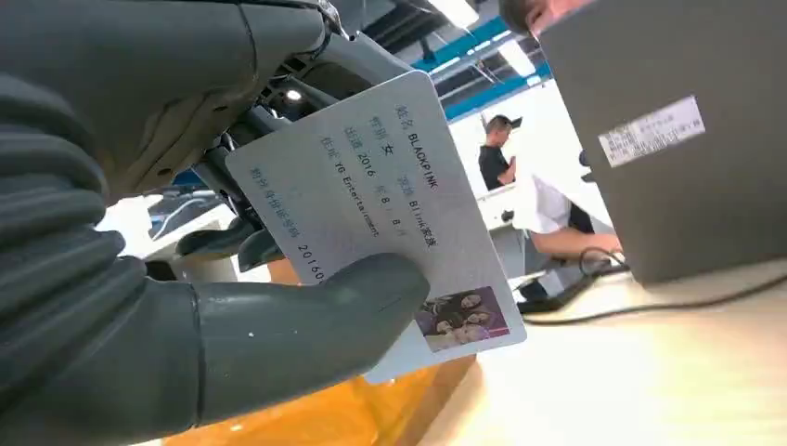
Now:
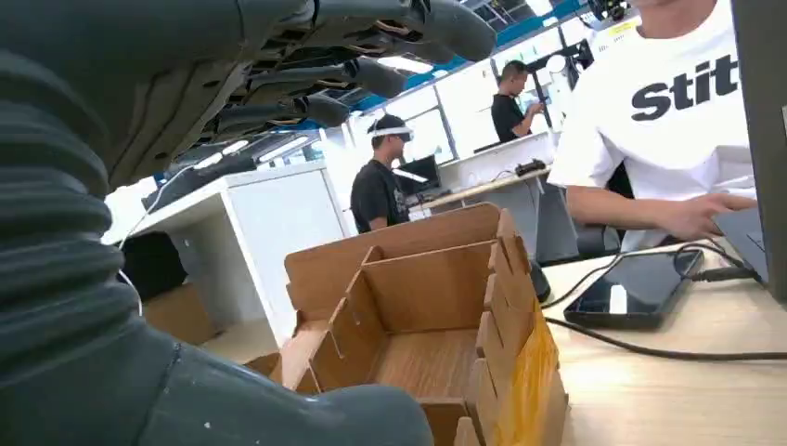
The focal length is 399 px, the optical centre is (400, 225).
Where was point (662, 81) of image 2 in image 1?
hidden
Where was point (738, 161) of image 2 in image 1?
hidden
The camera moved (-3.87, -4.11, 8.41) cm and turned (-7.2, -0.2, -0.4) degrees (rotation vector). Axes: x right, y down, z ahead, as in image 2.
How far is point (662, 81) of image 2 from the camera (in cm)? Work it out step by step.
In image 1: hidden, so can't triangulate
Depth ≈ 65.2 cm
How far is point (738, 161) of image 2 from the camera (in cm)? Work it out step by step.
In image 1: hidden, so can't triangulate
Depth ≈ 62.6 cm
